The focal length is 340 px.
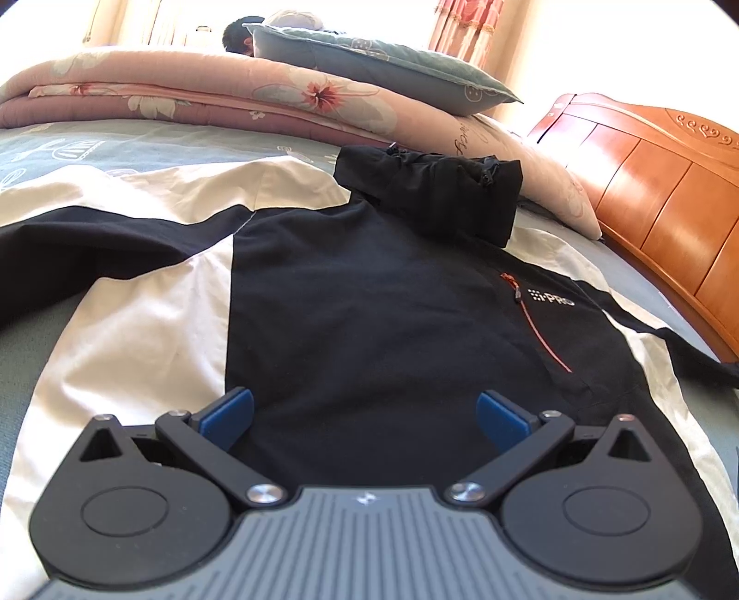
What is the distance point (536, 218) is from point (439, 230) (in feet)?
1.82

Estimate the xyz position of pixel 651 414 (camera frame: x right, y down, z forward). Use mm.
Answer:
(222, 82, 191)

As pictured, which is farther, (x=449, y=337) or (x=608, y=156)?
(x=608, y=156)

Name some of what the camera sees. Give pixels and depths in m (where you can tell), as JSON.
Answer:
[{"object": "bed", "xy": [92, 143]}, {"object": "black-and-white jacket", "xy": [370, 323], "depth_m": 0.189}]

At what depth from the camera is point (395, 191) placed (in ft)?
1.22

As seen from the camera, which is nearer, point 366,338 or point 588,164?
point 366,338

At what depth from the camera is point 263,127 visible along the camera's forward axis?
25.27 inches

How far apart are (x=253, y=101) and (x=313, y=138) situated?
159mm

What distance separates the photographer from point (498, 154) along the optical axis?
759 mm

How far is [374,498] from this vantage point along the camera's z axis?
0.06 m

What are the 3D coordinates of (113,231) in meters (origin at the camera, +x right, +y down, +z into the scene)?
(-0.140, -0.044, 0.148)

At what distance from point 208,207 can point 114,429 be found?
0.22 metres

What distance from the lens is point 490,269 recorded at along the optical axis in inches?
13.82

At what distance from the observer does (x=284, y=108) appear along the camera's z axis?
0.63 metres

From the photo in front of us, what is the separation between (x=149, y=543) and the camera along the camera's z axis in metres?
0.04

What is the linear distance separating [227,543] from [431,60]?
946 millimetres

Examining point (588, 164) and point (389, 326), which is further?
point (588, 164)

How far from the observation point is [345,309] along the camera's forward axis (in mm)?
193
